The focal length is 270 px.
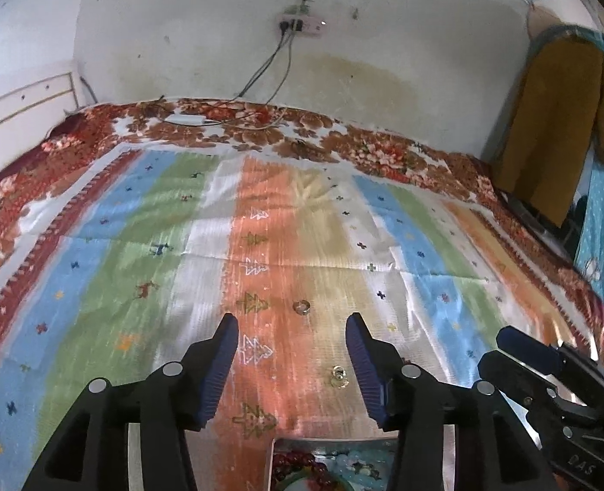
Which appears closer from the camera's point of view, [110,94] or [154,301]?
[154,301]

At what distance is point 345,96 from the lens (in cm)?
97.8

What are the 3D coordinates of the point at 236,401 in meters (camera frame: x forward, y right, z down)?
(0.222, -0.063, 0.152)

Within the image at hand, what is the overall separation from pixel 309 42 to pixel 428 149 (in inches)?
28.02

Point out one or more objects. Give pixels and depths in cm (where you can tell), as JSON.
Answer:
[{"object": "striped bedspread", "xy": [113, 280], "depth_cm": 28.9}, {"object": "wall socket", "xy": [299, 24]}, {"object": "small ring", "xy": [301, 307]}, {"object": "metal tin", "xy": [273, 479]}]

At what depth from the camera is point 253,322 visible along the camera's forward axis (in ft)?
1.00

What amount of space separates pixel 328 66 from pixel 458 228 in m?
0.78

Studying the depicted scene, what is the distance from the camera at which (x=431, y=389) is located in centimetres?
6.7

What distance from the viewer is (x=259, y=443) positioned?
7.62 inches

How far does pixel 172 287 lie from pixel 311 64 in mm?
979

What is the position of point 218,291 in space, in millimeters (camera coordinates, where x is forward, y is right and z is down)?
(330, -109, 59)

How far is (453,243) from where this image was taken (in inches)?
23.95

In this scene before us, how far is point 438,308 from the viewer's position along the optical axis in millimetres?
401

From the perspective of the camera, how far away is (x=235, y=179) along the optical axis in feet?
1.89

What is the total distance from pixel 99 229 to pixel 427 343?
55.0 centimetres

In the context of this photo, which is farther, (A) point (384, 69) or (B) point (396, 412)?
(A) point (384, 69)

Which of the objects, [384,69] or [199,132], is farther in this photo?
[384,69]

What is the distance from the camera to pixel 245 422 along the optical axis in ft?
0.68
